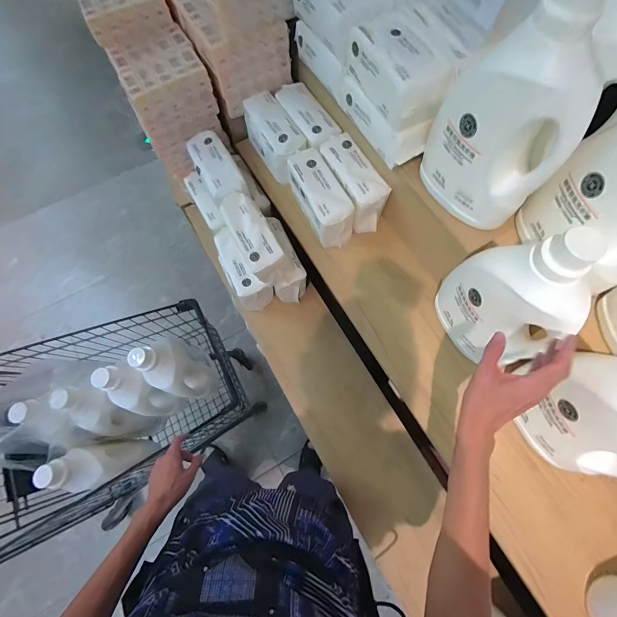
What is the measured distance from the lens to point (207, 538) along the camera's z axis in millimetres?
431

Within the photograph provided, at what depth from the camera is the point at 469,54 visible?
1.697 ft

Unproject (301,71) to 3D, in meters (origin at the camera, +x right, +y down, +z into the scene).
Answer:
(-0.017, -0.557, 0.751)

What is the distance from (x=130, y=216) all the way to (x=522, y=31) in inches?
71.16

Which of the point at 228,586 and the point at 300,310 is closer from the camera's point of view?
the point at 228,586

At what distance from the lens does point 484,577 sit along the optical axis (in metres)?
0.352

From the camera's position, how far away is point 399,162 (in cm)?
59.3

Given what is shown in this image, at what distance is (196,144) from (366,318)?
0.568 metres

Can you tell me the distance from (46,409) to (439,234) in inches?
38.45

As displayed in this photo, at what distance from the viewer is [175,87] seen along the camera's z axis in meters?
0.679

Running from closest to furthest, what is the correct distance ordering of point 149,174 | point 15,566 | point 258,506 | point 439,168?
point 258,506, point 439,168, point 15,566, point 149,174

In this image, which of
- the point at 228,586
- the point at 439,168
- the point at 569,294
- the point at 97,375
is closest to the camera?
the point at 228,586

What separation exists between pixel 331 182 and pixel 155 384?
2.073 feet

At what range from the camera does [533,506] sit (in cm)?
56.4

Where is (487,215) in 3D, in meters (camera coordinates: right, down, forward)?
(0.303, -0.157, 0.541)

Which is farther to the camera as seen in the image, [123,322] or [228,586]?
[123,322]

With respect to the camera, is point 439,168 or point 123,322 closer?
point 439,168

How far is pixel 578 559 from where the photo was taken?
533mm

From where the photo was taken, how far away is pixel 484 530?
36.8 cm

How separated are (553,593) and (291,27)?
1156 millimetres

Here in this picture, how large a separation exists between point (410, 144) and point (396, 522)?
0.754 metres

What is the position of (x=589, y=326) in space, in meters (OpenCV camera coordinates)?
(0.459, 0.029, 0.523)

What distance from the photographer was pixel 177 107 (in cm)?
71.2
